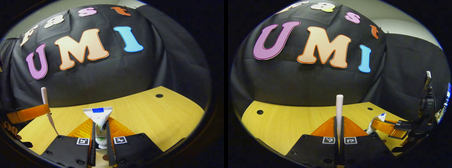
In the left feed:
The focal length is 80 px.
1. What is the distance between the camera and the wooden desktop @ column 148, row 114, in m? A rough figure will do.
About 0.31 m
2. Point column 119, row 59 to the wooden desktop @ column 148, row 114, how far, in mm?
About 419 mm
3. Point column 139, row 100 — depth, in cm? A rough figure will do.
About 46 cm
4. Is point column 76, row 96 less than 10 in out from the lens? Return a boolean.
False
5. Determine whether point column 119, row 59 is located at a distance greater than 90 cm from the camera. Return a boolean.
False
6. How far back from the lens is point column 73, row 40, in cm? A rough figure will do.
About 39 cm
